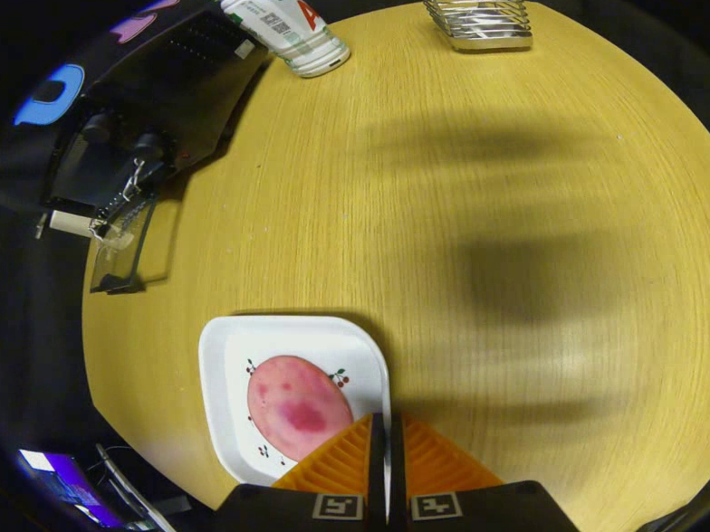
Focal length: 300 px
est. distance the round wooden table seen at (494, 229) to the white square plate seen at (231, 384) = 21.9 cm
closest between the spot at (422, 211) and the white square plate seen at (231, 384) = the spot at (422, 211)
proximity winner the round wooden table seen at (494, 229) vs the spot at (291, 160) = the round wooden table seen at (494, 229)
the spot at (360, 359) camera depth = 15.8 cm
